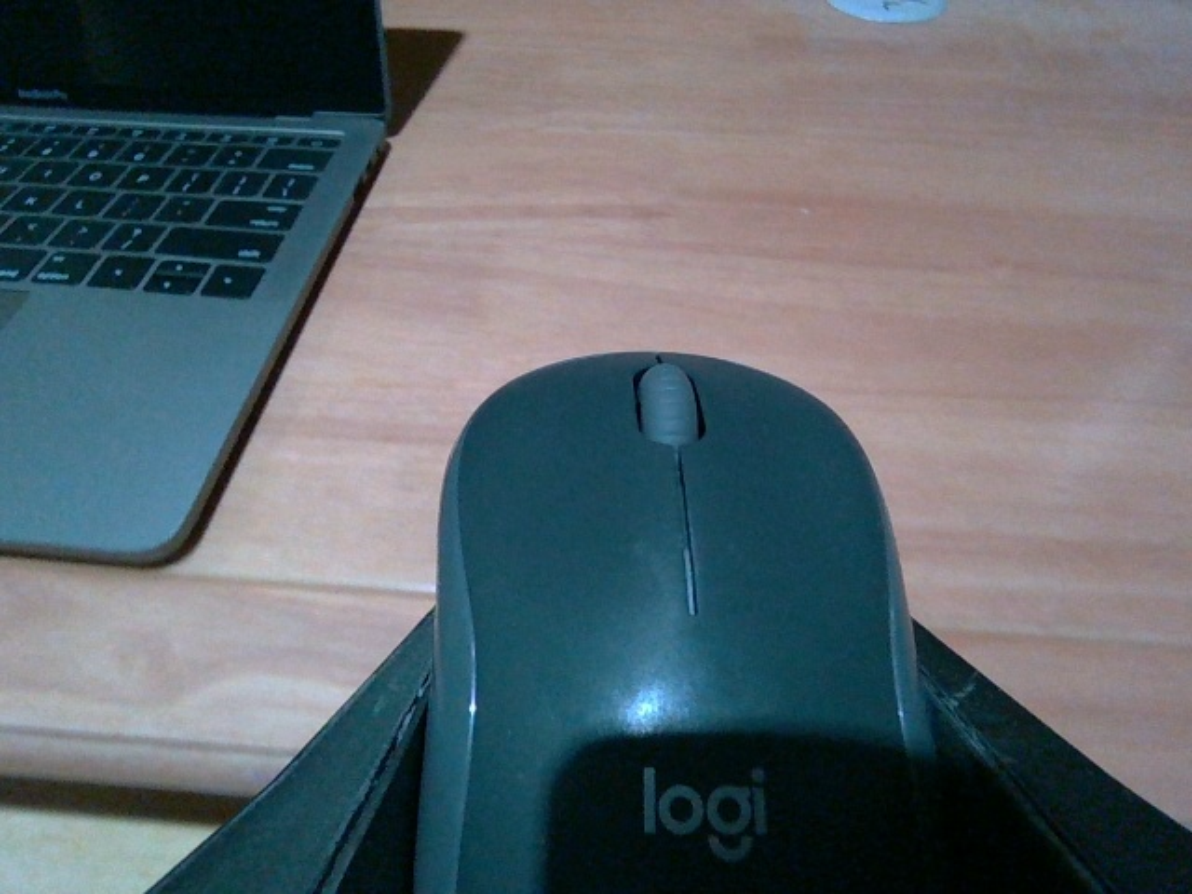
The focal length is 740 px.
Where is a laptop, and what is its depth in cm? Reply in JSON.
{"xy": [192, 144], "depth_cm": 29.4}
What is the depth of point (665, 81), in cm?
36.3
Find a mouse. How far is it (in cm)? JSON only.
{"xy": [677, 699], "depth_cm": 6.9}
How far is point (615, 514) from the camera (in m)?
0.081
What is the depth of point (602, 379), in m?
0.098
